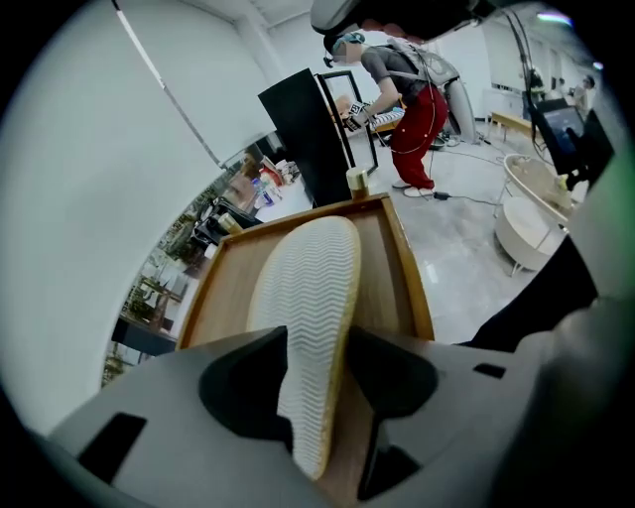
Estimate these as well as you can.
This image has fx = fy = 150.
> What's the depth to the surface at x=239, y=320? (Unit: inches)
About 6.5 inches
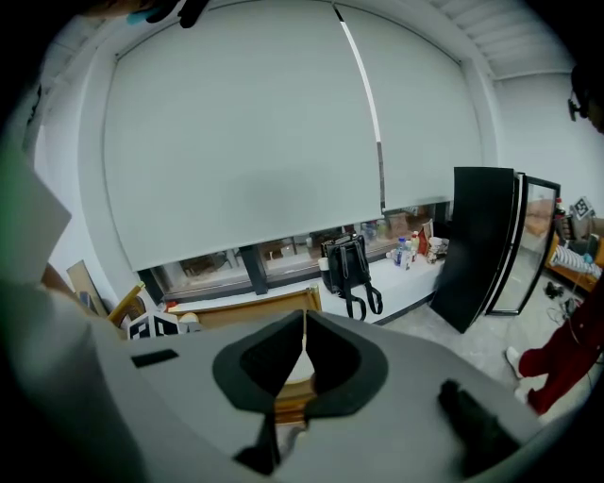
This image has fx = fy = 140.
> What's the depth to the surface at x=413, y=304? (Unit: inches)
About 37.0 inches
